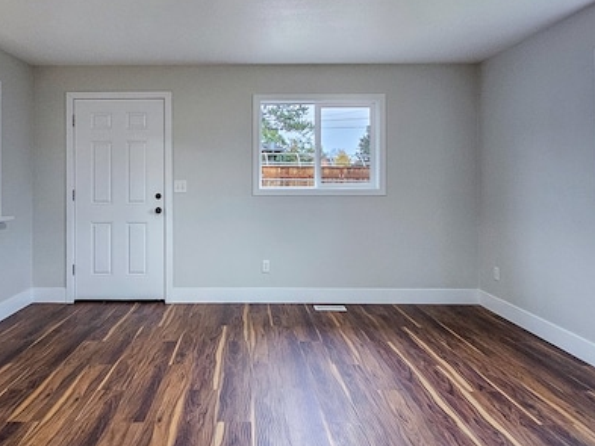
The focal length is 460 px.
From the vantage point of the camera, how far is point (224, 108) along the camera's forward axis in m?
4.55

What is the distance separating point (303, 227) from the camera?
4.75m

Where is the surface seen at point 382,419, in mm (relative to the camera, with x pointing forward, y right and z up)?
(2594, 420, -1003)

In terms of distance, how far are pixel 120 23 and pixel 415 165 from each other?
3094 mm

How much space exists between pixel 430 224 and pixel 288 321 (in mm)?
1783

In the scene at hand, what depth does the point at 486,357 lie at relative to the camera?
139 inches

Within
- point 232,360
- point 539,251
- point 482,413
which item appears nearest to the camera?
point 482,413

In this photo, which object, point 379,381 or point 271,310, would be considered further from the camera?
point 271,310

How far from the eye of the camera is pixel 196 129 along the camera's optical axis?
14.9 ft

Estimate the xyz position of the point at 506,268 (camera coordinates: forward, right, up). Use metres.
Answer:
(4.51, 1.86, -0.38)

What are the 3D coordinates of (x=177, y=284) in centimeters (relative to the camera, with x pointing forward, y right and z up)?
(467, -122, -61)

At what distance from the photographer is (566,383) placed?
314 centimetres

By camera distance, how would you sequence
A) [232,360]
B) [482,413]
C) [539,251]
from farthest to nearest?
[539,251]
[232,360]
[482,413]

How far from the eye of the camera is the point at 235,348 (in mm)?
3508

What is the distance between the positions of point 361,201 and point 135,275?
7.89ft

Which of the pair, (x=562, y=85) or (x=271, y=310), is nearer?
(x=562, y=85)

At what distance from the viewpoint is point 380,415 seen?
2641mm

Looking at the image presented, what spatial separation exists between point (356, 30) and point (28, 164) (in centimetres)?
338

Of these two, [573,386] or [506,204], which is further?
[506,204]

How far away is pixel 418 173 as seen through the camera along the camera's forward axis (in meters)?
4.81

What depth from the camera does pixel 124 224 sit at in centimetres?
458

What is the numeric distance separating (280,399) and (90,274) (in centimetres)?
277

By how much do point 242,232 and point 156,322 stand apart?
121cm
